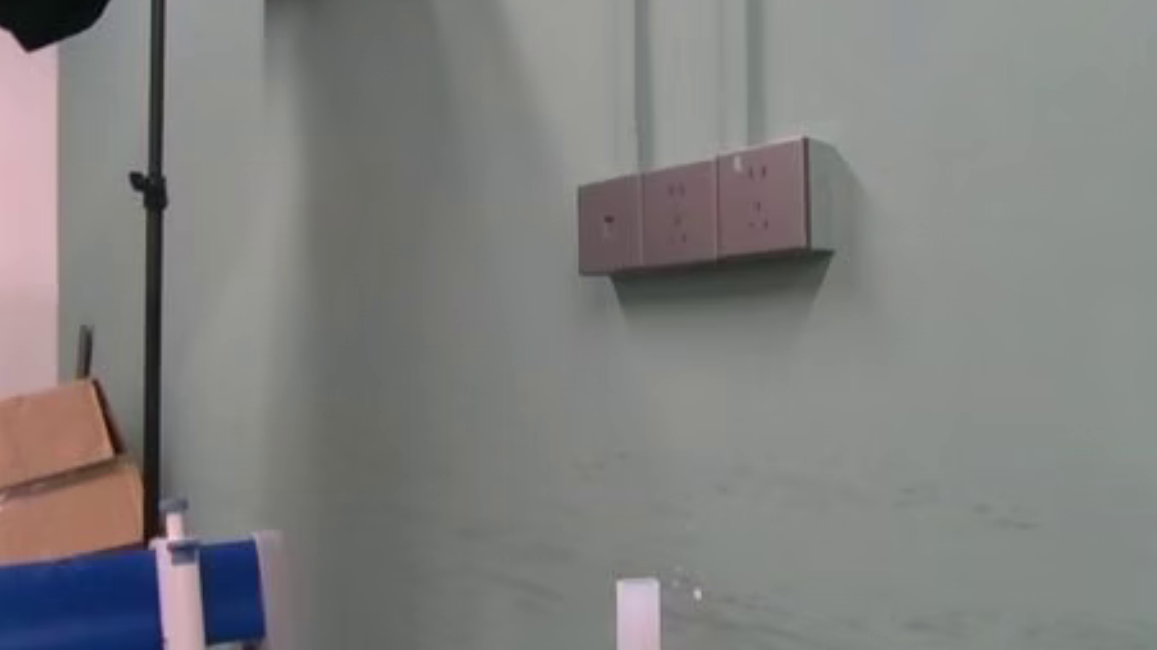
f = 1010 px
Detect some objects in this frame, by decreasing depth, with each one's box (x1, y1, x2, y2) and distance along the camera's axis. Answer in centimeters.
1. pink wall socket: [576, 174, 642, 276], 92.6 cm
2. pink wall socket: [642, 159, 717, 269], 85.8 cm
3. pink wall socket: [717, 138, 837, 258], 78.2 cm

